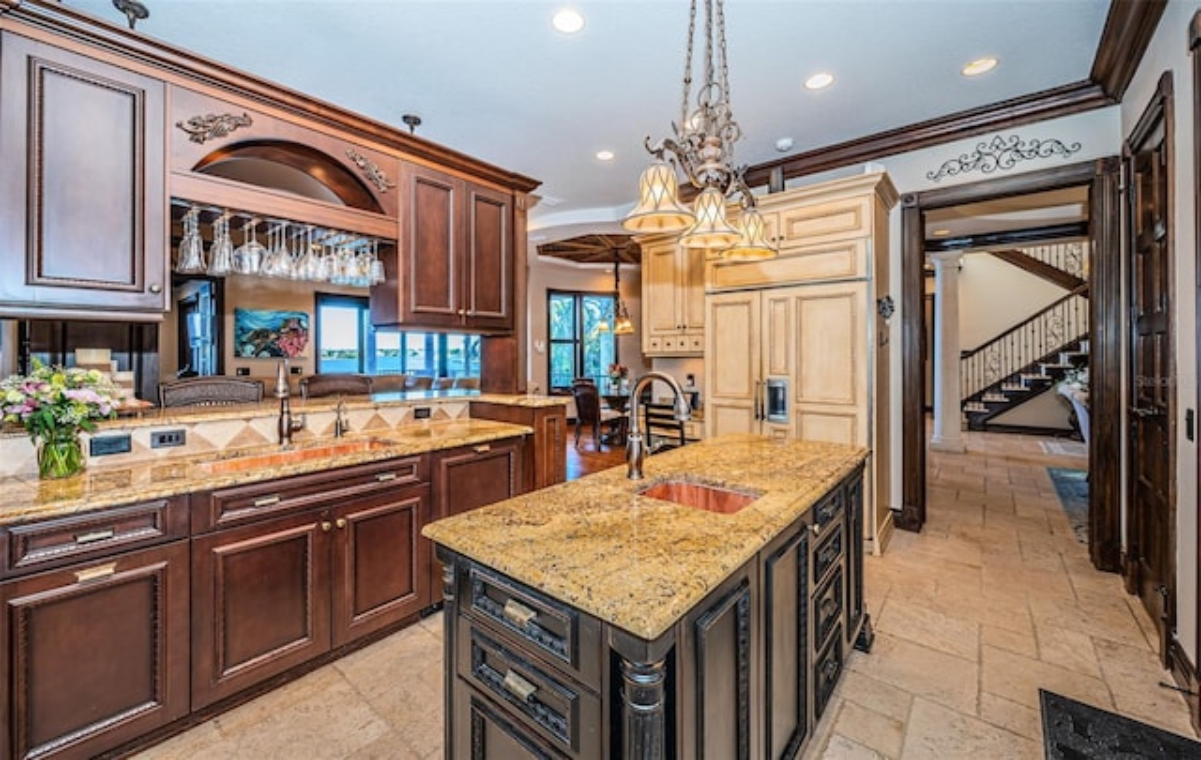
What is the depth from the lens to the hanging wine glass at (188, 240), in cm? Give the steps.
Edges: (190, 206), (190, 274)
Real span parallel to the image plane ≈ 30.3 cm
Span in the image = 274 - 206 = 68 px
Focal length ≈ 510 px
Distance = focal length × real span / span in the image = 510 × 30.3 / 68 = 227.2 cm
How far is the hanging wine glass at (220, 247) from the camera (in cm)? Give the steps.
Edges: (222, 212), (221, 276)
Real span parallel to the image plane ≈ 28.7 cm
Span in the image = √((222 - 221)² + (276 - 212)²) = 64 px
Distance = focal length × real span / span in the image = 510 × 28.7 / 64 = 228.7 cm
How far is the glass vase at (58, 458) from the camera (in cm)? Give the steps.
Edges: (61, 431), (61, 479)
Real span parallel to the image plane ≈ 17.3 cm
Span in the image = 479 - 431 = 48 px
Distance = focal length × real span / span in the image = 510 × 17.3 / 48 = 183.8 cm
